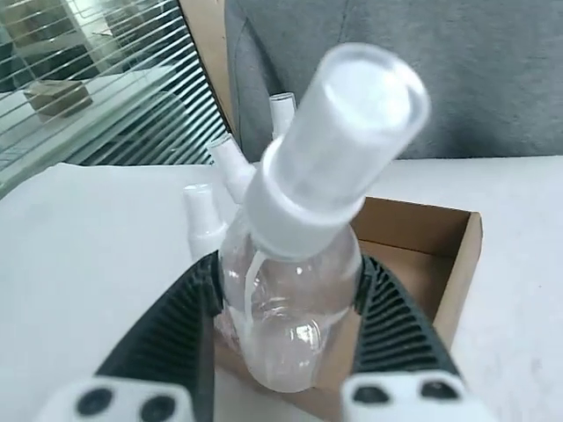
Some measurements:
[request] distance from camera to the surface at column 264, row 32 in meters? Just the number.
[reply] 0.438
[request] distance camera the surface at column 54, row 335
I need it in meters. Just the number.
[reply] 0.356
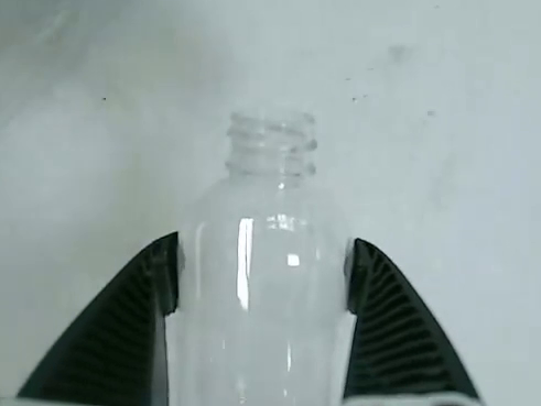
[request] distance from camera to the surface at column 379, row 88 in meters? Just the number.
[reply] 0.182
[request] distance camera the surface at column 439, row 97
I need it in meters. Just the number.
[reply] 0.184
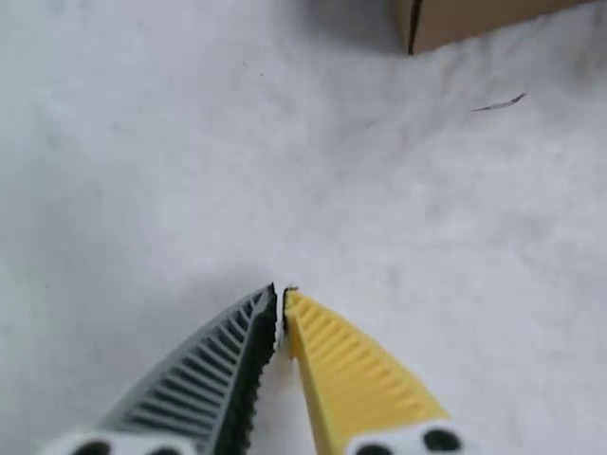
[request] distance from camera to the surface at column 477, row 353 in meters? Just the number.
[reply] 0.131
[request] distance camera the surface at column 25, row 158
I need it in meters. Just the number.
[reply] 0.165
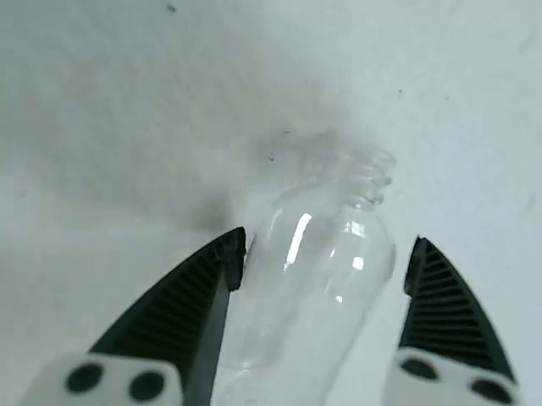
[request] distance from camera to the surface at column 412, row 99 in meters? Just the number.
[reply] 0.131
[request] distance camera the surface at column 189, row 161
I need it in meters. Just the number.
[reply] 0.117
